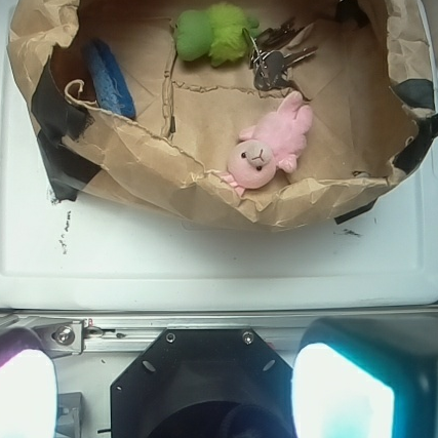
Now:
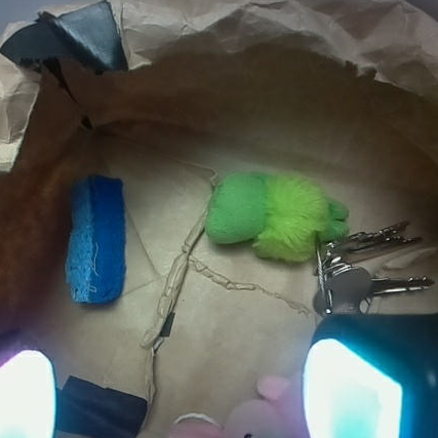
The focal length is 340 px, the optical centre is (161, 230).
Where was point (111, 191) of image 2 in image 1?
[106, 50]
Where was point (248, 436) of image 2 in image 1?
[243, 154]
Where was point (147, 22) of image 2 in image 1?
out of view
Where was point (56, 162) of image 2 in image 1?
hidden
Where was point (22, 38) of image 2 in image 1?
out of view
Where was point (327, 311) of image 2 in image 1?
[264, 84]
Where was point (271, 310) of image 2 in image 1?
[231, 96]
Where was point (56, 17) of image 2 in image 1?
out of view
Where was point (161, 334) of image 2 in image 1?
[171, 130]
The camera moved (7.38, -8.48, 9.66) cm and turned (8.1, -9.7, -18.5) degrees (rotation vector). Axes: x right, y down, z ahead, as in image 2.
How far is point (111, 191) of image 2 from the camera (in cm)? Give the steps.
Match in image 1: (106, 50)
Lens distortion: too large to triangulate
Depth by eye ≈ 19.4 cm
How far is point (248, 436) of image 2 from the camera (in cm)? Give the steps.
Match in image 1: (243, 154)
Lens distortion: too large to triangulate
Depth by eye ≈ 14.7 cm
